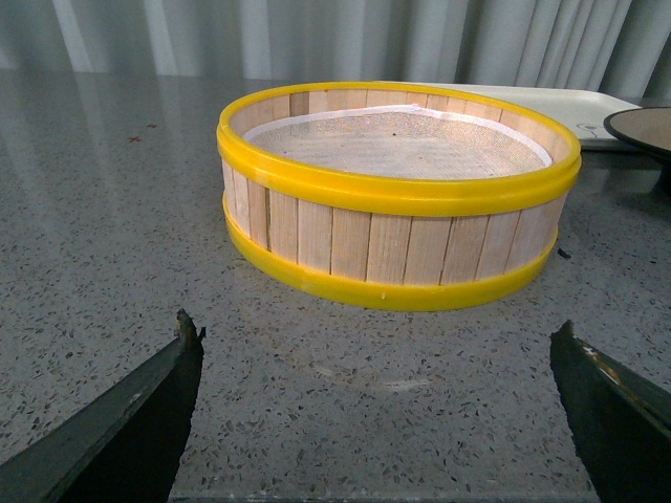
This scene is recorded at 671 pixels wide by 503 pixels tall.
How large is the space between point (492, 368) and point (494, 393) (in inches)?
0.54

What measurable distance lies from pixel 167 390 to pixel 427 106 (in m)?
0.331

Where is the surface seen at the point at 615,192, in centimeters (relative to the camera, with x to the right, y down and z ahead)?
(23.3, -5.4, 34.4)

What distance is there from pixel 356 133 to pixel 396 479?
277 mm

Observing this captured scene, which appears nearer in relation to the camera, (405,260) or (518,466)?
(518,466)

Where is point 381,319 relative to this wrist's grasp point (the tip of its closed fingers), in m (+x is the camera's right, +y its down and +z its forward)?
(0.013, 0.007, 0.095)

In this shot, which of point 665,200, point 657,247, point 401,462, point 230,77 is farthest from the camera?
point 230,77

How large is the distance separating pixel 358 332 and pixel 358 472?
0.215 ft

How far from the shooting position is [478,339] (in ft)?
0.618

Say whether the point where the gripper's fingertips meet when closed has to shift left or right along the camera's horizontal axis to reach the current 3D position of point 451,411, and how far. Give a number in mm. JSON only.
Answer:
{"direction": "right", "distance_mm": 34}

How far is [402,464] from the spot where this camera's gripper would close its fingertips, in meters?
0.059

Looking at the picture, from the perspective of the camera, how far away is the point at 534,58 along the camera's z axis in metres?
0.689

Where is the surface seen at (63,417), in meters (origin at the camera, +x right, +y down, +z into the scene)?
(-0.095, 0.056, 0.145)

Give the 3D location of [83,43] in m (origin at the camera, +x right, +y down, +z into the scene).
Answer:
(-0.395, -0.337, 0.650)

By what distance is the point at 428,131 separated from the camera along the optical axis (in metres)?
0.353

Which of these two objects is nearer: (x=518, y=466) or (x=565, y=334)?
(x=565, y=334)

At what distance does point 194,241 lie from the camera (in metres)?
0.248

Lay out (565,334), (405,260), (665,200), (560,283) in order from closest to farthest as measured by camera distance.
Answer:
(565,334) → (405,260) → (560,283) → (665,200)

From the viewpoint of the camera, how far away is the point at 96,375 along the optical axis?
0.161m

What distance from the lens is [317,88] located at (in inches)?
13.31

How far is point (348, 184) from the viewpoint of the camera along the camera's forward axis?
0.175m

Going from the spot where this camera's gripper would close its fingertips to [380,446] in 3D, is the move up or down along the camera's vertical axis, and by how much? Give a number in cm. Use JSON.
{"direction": "down", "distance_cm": 4.3}

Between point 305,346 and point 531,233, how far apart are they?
0.394 feet

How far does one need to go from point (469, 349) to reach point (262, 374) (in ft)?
0.292

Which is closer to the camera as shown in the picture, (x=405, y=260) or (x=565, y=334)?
(x=565, y=334)

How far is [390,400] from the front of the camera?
15.7 cm

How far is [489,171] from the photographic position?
291mm
